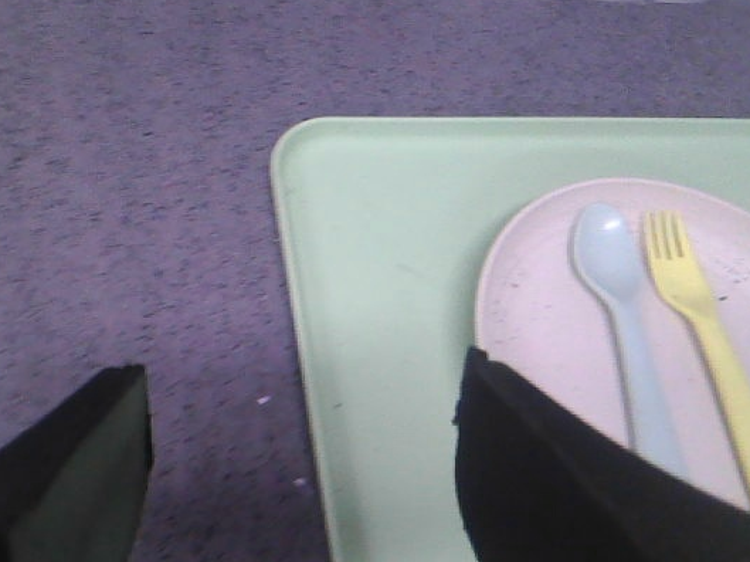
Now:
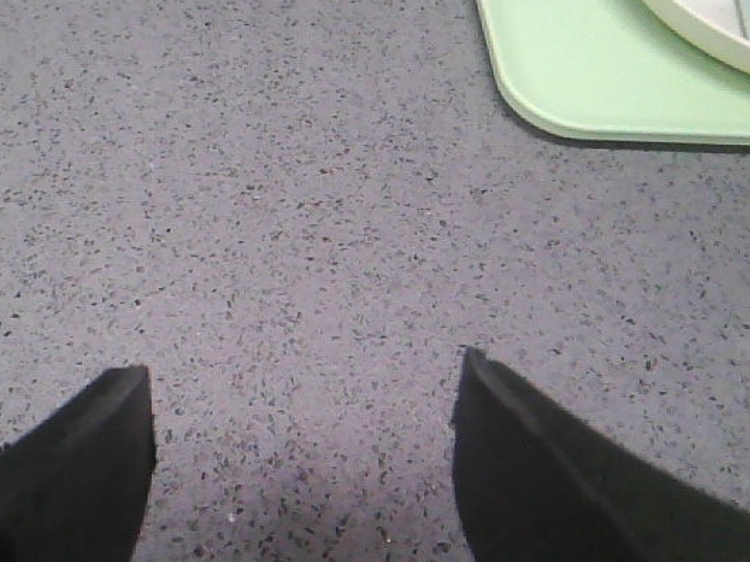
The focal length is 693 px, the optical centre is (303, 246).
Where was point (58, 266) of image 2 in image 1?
out of view
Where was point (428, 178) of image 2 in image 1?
out of view
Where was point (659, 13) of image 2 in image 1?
hidden
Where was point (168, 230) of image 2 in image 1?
out of view
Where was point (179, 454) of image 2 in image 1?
out of view
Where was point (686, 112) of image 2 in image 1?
out of view
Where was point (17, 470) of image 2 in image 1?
on the gripper
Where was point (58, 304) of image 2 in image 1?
out of view
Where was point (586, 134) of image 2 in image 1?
out of view
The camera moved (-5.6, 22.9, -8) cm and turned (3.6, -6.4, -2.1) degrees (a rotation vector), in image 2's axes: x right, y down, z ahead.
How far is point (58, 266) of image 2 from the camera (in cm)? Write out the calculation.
In image 1: out of view, so can't triangulate
Depth by eye ≈ 25.1 cm
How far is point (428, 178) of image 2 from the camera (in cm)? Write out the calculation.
In image 1: out of view, so can't triangulate
Depth by eye ≈ 29.0 cm
